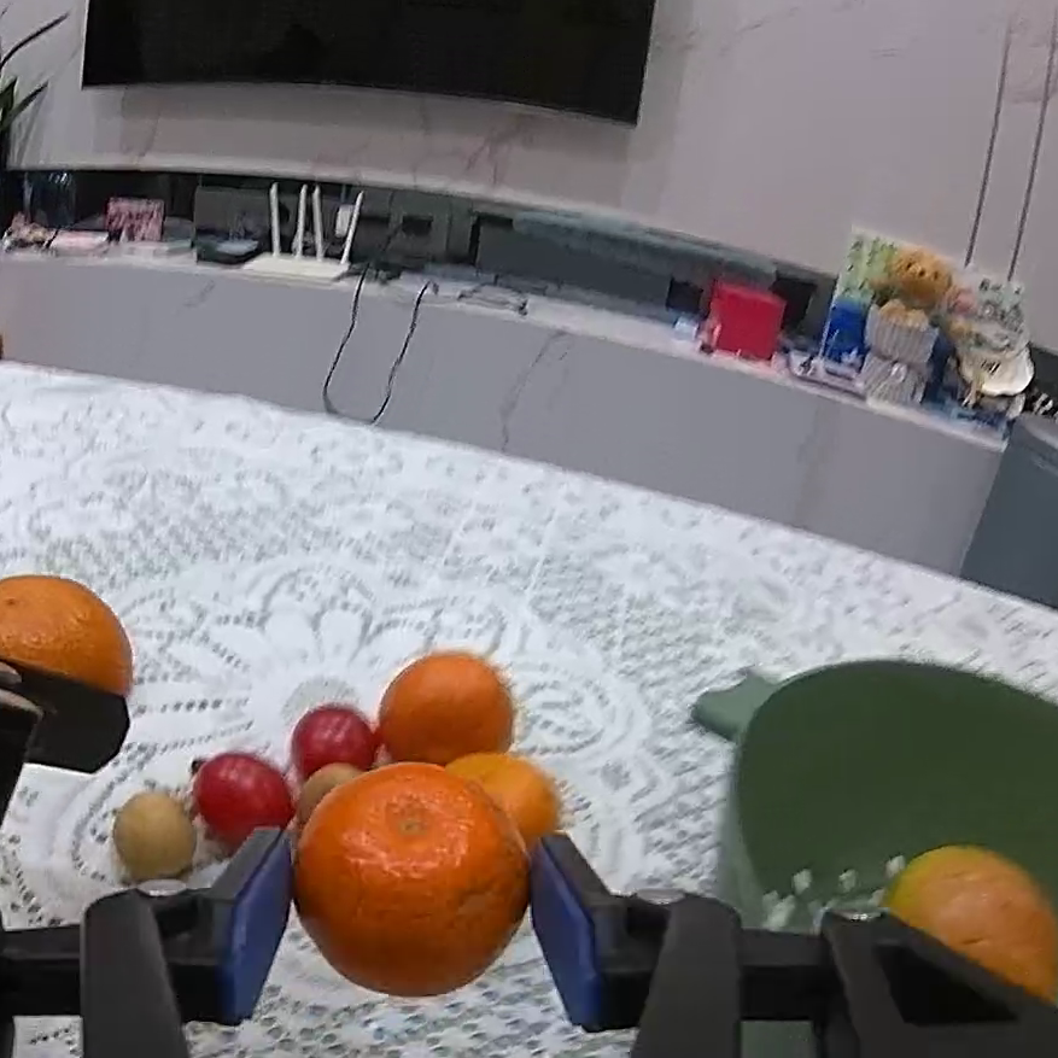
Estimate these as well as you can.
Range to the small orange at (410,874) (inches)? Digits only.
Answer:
5
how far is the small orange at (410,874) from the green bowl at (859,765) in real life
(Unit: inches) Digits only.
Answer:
8
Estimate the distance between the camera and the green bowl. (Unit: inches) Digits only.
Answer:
10
